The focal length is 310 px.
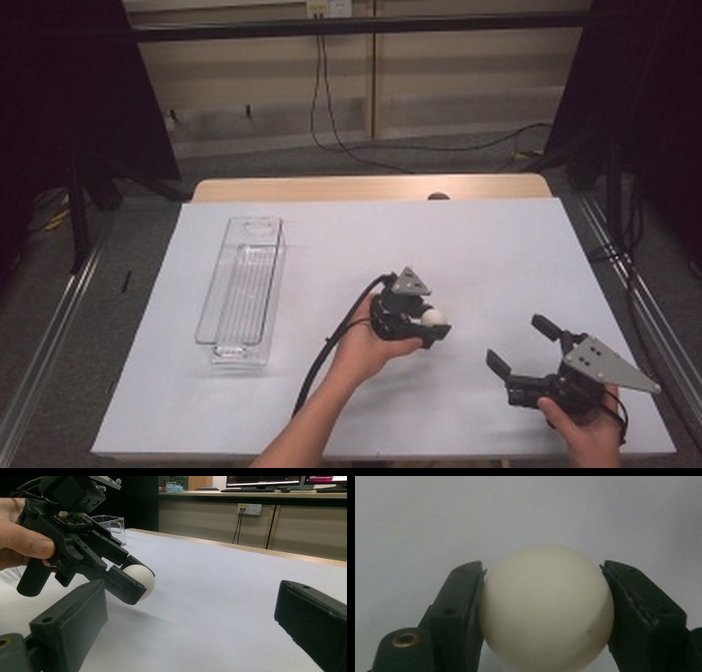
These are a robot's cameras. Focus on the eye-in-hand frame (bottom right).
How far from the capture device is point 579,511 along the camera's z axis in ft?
0.668

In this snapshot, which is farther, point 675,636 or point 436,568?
point 436,568

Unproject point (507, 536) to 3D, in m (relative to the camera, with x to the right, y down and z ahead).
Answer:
(-0.012, -0.022, 0.180)

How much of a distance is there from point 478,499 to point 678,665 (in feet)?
0.504

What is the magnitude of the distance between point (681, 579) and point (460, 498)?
142 millimetres

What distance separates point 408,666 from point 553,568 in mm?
38

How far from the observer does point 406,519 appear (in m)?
0.172

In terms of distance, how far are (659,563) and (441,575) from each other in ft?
0.424

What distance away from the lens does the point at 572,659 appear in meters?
0.073

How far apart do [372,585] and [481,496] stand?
3.34 inches

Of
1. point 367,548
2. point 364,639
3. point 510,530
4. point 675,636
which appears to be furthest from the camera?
point 510,530

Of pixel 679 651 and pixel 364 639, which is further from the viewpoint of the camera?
pixel 364 639

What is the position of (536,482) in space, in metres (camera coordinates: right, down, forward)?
(0.005, -0.062, 0.210)

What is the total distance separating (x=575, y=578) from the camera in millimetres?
74

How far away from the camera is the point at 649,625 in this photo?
64mm

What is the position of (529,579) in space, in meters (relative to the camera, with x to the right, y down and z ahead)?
(0.000, 0.001, 0.074)

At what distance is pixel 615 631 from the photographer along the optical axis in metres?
0.081

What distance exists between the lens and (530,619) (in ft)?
0.233

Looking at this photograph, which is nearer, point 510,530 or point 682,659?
point 682,659

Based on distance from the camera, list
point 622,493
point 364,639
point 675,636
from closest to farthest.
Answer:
point 675,636 → point 364,639 → point 622,493

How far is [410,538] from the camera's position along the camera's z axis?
16.6 cm

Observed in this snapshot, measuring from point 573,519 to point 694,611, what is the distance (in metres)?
0.087

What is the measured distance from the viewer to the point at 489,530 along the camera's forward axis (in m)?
0.180
